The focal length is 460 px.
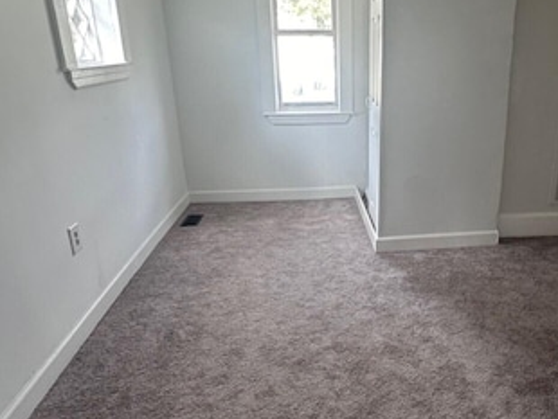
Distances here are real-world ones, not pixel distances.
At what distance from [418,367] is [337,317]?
54 centimetres

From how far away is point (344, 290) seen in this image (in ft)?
8.63

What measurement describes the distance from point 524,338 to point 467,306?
36 cm

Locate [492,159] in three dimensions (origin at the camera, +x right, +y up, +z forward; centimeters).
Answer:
(141, 33, 280)

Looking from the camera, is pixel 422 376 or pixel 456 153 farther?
pixel 456 153

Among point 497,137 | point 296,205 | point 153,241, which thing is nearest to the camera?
point 497,137

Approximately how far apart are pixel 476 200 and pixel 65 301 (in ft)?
7.73

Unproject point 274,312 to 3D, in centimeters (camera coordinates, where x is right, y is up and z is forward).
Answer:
(1, -53, 250)

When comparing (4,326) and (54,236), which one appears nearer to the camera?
(4,326)

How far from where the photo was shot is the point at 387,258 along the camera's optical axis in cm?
296

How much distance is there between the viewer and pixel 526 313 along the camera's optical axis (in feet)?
7.22

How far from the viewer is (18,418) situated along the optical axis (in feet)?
6.36

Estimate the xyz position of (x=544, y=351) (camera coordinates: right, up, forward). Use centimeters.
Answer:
(121, -65, 192)

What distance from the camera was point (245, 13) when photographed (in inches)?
149

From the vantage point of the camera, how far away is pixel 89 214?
2.55 metres

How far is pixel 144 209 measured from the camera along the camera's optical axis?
10.9 feet

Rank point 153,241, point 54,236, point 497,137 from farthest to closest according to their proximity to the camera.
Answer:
point 153,241 → point 497,137 → point 54,236

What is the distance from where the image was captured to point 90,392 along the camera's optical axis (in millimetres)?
2094

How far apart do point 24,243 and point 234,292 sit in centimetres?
108

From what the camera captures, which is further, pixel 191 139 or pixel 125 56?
pixel 191 139

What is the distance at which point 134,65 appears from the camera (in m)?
3.18

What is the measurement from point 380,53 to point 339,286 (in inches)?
55.6

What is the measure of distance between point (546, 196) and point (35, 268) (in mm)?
2995
